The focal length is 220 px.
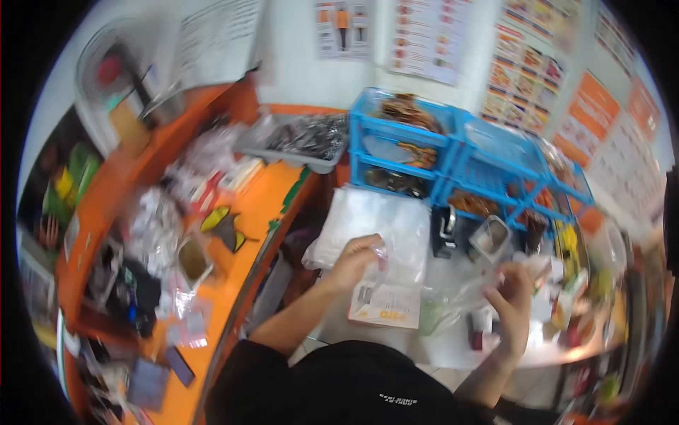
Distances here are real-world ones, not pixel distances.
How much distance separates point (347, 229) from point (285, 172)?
411mm

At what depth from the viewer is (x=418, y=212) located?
0.663 metres

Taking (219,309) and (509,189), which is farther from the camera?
(509,189)

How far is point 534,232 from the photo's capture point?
62.7cm

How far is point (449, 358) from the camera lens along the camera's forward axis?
0.507 metres

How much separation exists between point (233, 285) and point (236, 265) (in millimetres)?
74

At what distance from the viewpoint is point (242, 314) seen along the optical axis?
2.018ft

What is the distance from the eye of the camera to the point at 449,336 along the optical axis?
0.525 metres

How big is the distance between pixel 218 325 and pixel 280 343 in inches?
14.89

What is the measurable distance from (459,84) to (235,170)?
0.866 metres

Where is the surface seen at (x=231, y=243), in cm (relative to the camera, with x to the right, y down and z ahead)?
(-41.5, 7.8, 67.7)

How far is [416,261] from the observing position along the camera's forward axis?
0.593 meters

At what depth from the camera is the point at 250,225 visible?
719 mm

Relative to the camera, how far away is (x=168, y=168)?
604mm

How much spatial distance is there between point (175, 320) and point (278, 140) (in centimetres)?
86.1

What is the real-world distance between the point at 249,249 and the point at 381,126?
0.570 m

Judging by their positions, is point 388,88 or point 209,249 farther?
point 209,249

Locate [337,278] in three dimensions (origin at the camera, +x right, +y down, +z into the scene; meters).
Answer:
(-0.020, 0.089, 0.330)

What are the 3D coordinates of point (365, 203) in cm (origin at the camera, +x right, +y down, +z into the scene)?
(4.9, -5.6, 69.5)

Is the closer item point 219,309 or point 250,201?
point 219,309

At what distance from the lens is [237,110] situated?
3.052 ft
